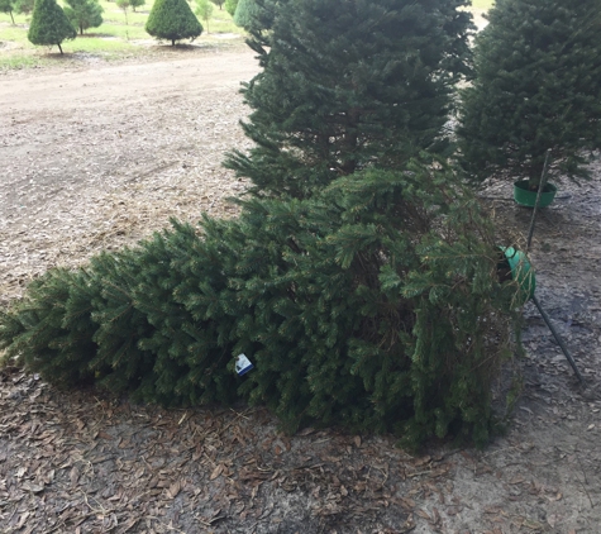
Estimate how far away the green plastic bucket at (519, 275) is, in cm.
329.9
